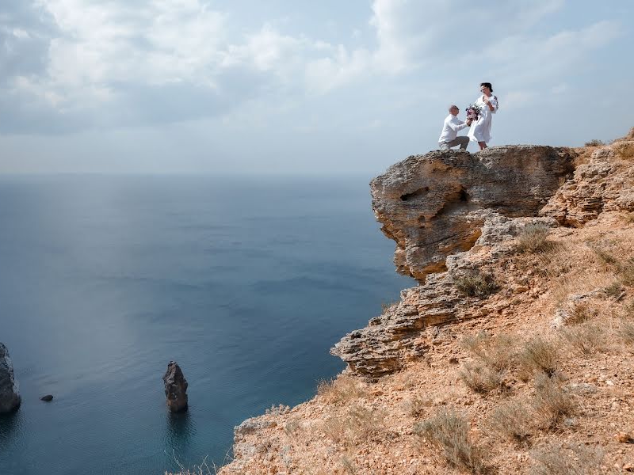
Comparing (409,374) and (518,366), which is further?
(409,374)

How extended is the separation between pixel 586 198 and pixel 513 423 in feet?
30.2

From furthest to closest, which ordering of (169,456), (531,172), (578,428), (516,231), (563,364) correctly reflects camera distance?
(169,456), (531,172), (516,231), (563,364), (578,428)

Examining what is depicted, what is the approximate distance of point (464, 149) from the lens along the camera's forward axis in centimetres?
1430

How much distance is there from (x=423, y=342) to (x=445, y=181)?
620cm

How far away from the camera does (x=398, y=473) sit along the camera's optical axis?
5897 mm

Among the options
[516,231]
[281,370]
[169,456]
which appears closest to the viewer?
[516,231]

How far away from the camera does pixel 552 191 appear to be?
13643 mm

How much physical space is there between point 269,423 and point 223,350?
4109 centimetres

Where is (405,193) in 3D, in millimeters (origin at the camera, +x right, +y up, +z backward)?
(3005, 1496, -14399)

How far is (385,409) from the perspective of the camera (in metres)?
7.94

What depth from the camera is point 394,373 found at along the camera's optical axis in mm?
9930

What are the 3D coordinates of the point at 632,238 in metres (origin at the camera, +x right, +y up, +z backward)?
(7.27, -0.03, -9.87)

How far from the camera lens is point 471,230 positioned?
1389cm

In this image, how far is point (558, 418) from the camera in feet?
18.5

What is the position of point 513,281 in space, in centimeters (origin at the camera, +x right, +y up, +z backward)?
(479, -108, -1040)

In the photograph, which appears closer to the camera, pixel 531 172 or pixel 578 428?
pixel 578 428

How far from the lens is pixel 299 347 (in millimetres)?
49524

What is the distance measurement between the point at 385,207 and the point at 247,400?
3125cm

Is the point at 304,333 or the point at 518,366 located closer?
the point at 518,366

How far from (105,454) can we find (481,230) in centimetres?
3391

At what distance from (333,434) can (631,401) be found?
14.7 feet

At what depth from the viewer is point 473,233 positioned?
13.8m
